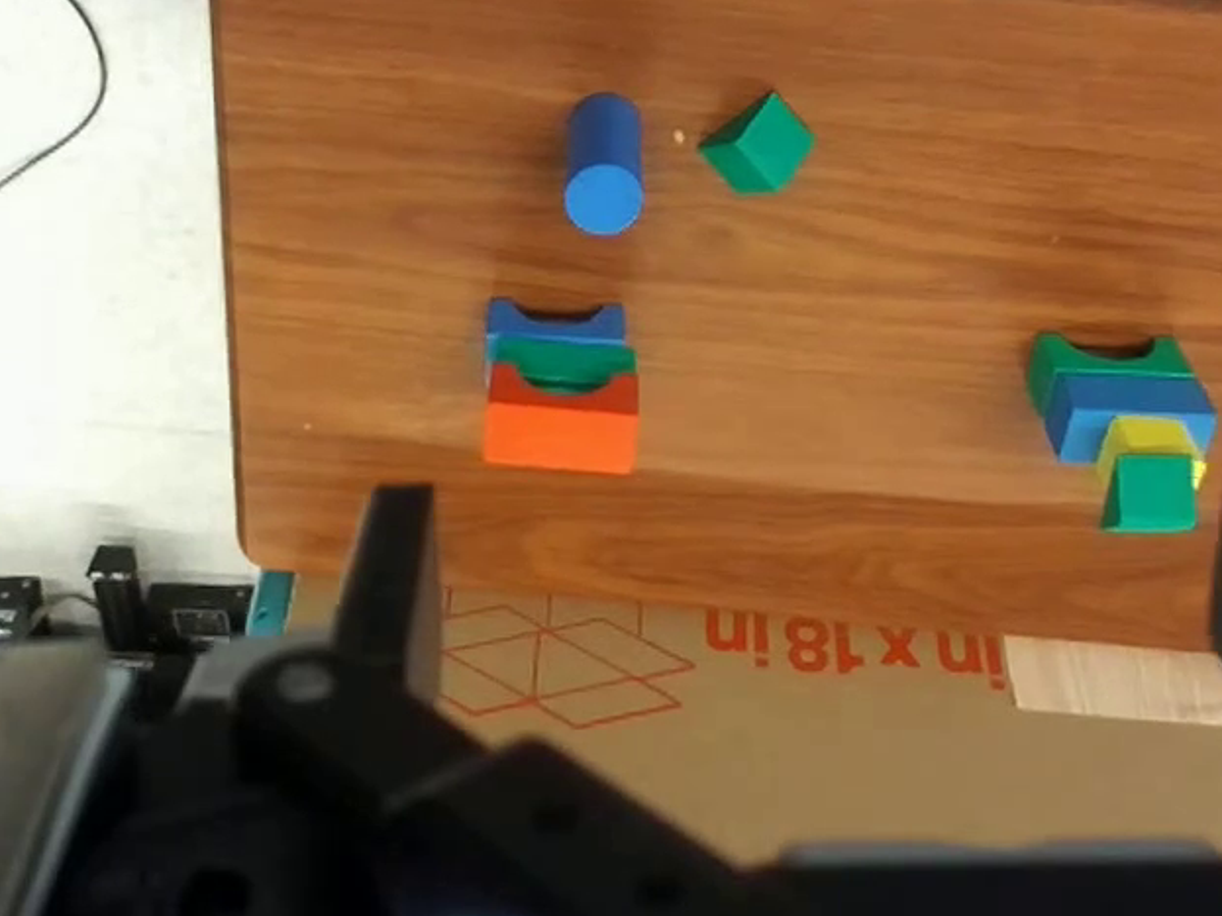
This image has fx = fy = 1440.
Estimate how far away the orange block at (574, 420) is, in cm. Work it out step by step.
Actual size ~ 6.3 cm
Edges: (486, 413), (635, 425)
Size in the image = sqrt((635 - 486)**2 + (425 - 413)**2) = 149 px
Depth = focal length * actual size / size in the image = 1440 * 6.3 / 149 = 60.9 cm
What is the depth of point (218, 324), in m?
1.588
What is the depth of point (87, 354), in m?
1.617
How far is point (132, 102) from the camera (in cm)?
142.3
